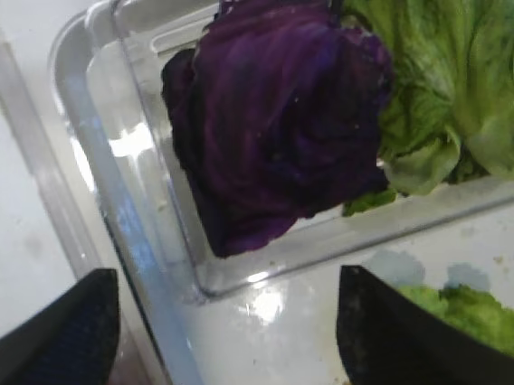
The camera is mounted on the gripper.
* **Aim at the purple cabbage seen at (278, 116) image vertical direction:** Up.
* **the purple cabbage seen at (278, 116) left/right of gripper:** Right.
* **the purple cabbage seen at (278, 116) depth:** 188 mm.
